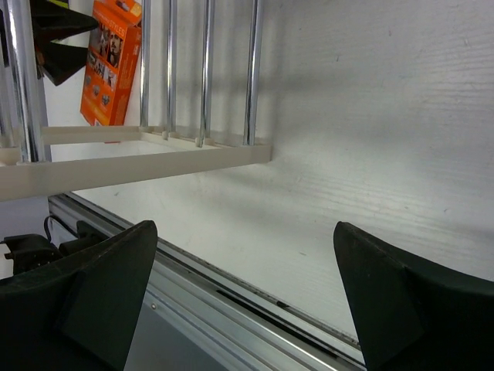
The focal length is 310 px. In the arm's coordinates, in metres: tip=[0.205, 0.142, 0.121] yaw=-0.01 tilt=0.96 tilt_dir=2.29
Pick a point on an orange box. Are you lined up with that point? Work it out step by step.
Orange box: pixel (116, 40)
Spot straight below the gripper: (347, 186)
Gap right in the image ≈ -0.315 m
Gap up in the image ≈ 0.150 m
Image right, in the arm's axes = (cos(yaw), sin(yaw)) = (cos(-0.01), sin(-0.01)) = (1.000, -0.010)
Image up, in the arm's axes = (-sin(yaw), cos(yaw)) = (0.010, 1.000)
Move = gap right × image right + gap up × image up = -0.315 × (1.000, -0.010) + 0.150 × (0.010, 1.000) = (-0.314, 0.153) m
New position = tip + move = (0.205, 0.142) + (-0.314, 0.153) = (-0.109, 0.295) m
Distance to move = √((-0.314)² + 0.153²) = 0.349 m
Lined up (within 0.02 m)? 0.349 ≥ 0.02, so no
